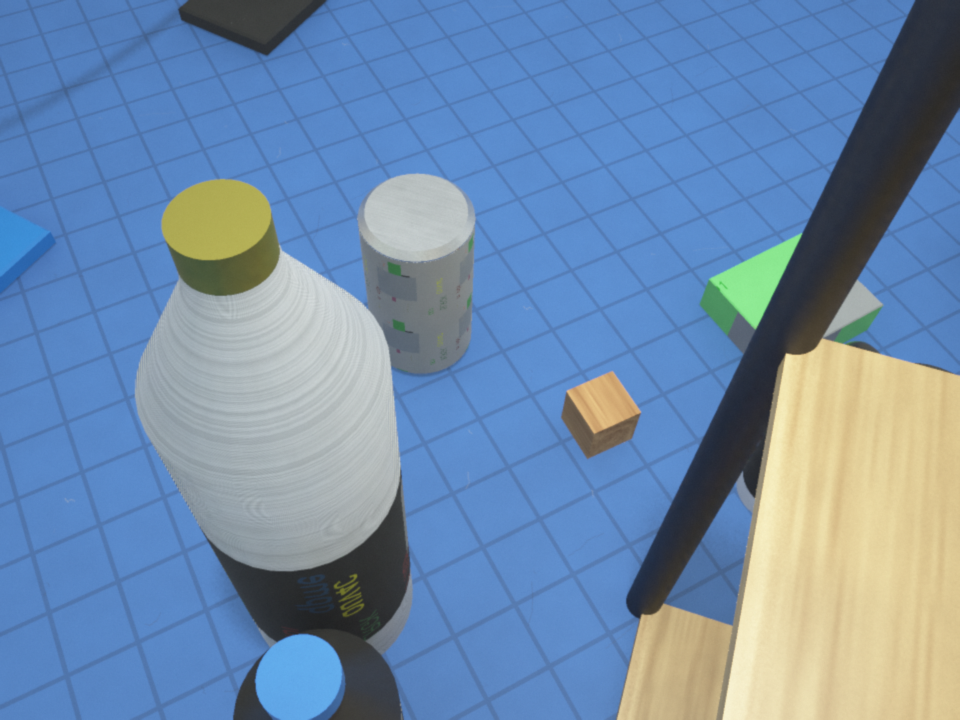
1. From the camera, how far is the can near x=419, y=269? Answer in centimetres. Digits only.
50.1
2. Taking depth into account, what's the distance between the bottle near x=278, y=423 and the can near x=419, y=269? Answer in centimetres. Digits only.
22.8
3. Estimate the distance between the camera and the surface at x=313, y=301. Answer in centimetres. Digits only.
28.5
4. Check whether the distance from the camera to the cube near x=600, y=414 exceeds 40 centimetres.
yes
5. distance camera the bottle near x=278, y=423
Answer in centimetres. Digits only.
28.6
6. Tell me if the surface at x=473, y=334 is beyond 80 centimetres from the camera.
no
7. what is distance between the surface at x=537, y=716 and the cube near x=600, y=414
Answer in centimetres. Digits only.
17.3
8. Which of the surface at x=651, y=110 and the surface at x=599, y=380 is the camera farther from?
surface at x=651, y=110
